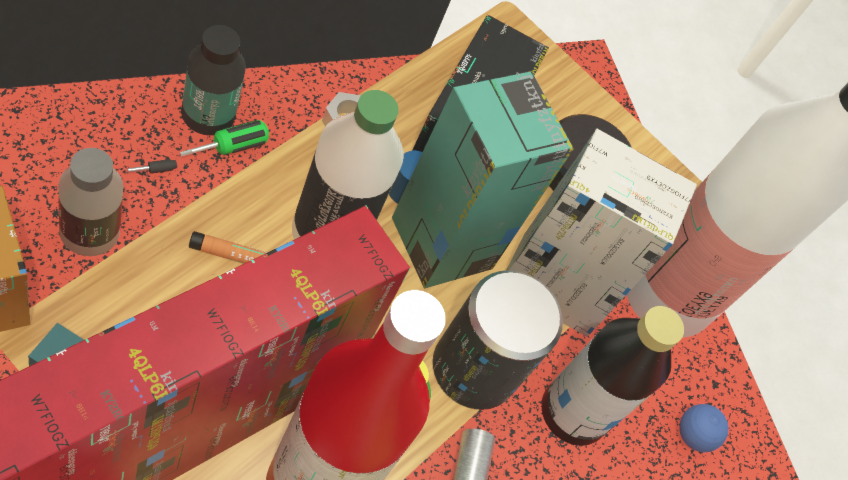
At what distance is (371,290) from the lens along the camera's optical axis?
738 mm

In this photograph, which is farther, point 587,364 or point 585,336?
point 585,336

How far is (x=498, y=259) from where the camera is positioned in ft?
3.220

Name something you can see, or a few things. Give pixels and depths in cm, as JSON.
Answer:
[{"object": "can", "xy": [497, 339], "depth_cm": 83.8}, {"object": "plug", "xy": [156, 166], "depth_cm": 95.0}]

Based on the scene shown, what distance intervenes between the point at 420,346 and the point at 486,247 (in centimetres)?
34.2

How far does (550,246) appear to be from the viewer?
3.002 ft

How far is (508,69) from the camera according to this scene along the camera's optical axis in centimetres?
100.7

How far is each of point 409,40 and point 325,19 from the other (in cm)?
14.6

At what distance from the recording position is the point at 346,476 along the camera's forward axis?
724mm

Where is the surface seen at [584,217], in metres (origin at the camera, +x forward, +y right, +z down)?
(0.870, 0.122, -0.017)

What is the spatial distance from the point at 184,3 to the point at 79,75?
176 mm

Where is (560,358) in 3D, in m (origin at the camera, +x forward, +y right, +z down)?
(0.973, 0.116, 0.100)

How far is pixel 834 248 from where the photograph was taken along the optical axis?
1969mm

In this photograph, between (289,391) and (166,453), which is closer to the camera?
(166,453)

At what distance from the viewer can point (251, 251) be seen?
0.929 m

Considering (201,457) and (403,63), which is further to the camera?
(403,63)

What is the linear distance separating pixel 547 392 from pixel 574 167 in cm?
18.9

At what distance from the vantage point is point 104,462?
27.57 inches
